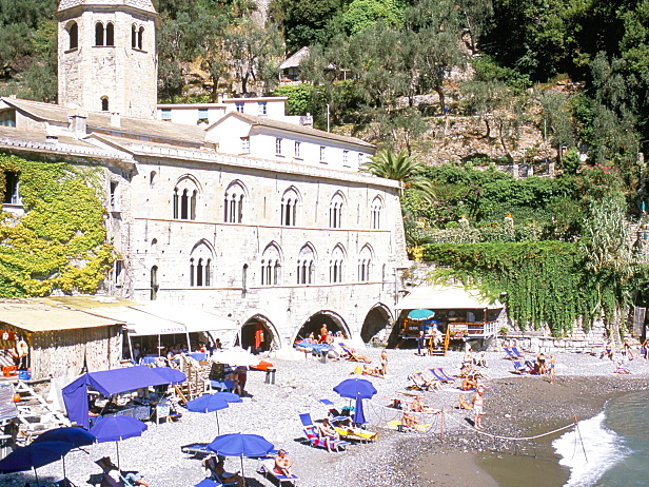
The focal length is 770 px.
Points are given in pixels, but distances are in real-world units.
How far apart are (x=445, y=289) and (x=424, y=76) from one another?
62.2 ft

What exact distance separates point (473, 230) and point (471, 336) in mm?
7008

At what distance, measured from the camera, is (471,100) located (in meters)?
52.4

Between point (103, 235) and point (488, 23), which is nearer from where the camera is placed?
point (103, 235)

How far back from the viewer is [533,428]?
26456 millimetres

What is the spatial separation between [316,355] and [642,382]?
46.8 feet

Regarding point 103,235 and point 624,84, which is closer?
point 103,235

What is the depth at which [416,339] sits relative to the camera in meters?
40.5

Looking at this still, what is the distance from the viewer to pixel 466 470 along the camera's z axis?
21.9 meters

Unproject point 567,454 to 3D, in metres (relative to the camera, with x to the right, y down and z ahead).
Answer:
(7.45, 6.47, 23.65)

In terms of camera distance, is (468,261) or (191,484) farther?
(468,261)

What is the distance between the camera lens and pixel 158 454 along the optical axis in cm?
2031

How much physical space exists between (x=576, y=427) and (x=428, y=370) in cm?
837

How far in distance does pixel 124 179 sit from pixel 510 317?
71.8 feet

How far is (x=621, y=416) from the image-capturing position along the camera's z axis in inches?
1102

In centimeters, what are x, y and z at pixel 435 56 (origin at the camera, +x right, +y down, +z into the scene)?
(771, -1297, 5263)

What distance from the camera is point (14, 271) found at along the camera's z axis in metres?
26.1

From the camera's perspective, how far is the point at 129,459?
783 inches

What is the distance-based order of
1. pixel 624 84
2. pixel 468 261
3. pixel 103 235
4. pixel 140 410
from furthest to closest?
pixel 624 84, pixel 468 261, pixel 103 235, pixel 140 410

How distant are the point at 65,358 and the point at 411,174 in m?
26.7

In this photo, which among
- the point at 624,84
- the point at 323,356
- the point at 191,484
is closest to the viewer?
the point at 191,484

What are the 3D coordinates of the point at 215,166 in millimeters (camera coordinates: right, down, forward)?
(-4529, -3240, 32240)

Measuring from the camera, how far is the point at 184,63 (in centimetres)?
6098
